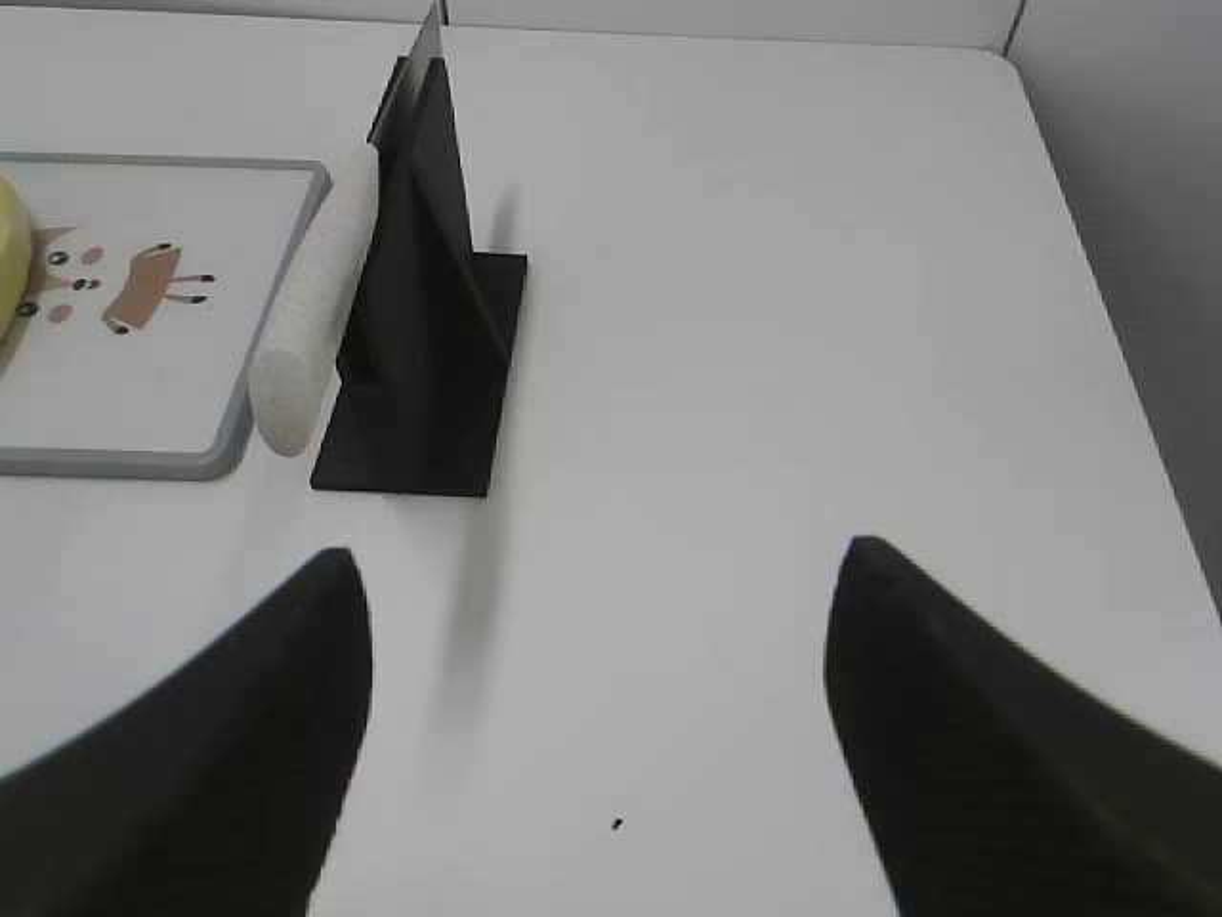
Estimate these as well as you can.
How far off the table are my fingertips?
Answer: 0.237 meters
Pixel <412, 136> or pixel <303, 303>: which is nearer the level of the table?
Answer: Pixel <412, 136>
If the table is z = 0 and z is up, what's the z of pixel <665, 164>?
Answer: 0.000 meters
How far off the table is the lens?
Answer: 0.348 meters
